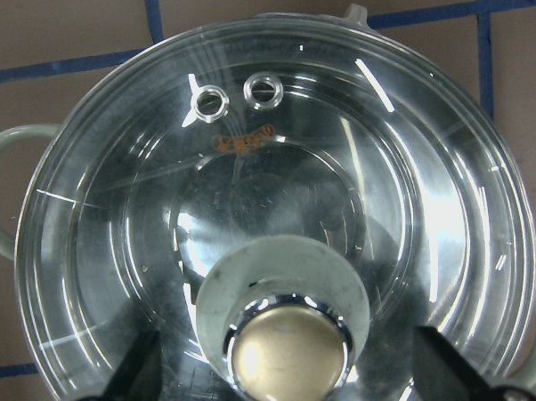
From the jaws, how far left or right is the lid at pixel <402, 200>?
Right 8.3 cm
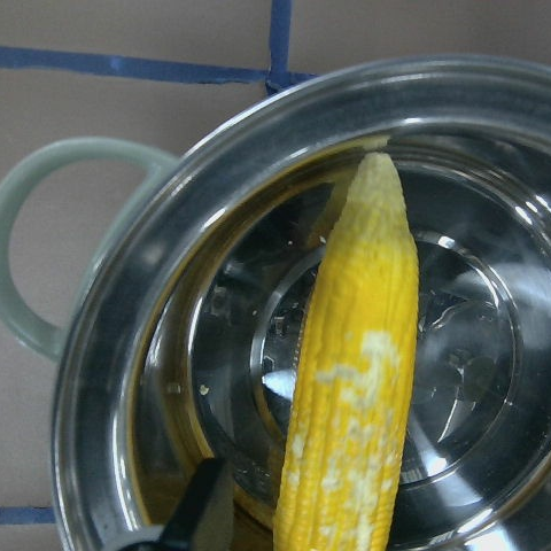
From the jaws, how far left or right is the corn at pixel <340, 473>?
Left 1.5 cm
